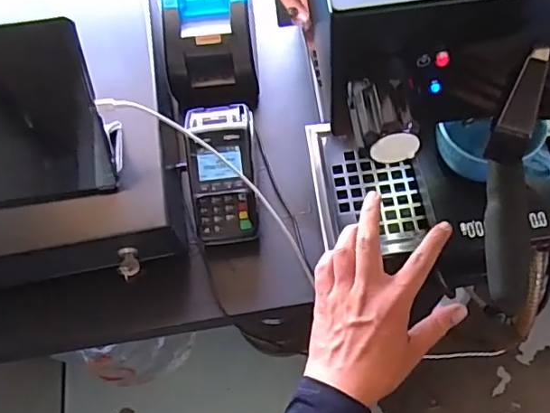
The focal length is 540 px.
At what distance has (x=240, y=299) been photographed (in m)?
0.623

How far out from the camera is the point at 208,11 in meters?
0.703

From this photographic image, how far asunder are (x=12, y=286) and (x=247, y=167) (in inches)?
12.75

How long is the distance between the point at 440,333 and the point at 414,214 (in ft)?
0.428

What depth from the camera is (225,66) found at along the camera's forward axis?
69.8cm

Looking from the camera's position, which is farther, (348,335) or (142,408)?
(142,408)

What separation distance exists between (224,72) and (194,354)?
1001mm

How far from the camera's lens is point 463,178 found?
0.507 meters

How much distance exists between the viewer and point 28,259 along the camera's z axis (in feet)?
2.198

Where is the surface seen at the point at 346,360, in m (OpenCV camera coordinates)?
(0.059, 0.126, 0.429)

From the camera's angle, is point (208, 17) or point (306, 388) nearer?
point (306, 388)

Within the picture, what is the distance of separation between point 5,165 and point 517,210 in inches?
46.89

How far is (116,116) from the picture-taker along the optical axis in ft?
2.024

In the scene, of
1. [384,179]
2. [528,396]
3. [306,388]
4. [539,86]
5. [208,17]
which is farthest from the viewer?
[528,396]

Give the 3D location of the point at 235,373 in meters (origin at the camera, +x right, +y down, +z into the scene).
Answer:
(-0.109, 0.467, 1.480)

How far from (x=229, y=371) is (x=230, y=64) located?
101.5 centimetres

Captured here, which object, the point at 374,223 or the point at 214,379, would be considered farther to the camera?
the point at 214,379

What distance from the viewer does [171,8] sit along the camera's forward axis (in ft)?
2.323

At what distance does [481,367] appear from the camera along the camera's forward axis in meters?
1.412

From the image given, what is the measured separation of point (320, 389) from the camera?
0.412m

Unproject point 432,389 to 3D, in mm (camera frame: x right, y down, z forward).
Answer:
(430, 500, 1408)

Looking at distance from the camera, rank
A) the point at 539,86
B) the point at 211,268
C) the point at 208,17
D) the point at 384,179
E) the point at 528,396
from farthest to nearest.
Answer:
the point at 528,396
the point at 208,17
the point at 211,268
the point at 384,179
the point at 539,86

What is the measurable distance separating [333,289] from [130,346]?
3.123 feet
